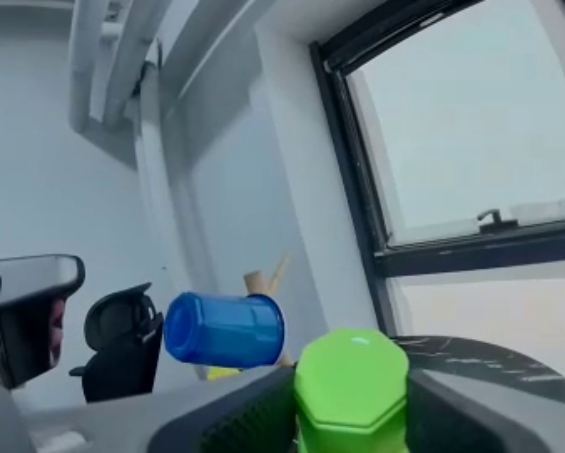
* **depth reading for the surface at (447, 295):** 28.6 in.
* **depth reading for the surface at (279, 203):** 30.2 in.
* **closer to camera (the surface at (515, 152) vs the surface at (209, 288)):** The surface at (515, 152).
* **more distant: the surface at (325, 417) or the surface at (530, 104):** The surface at (530, 104).
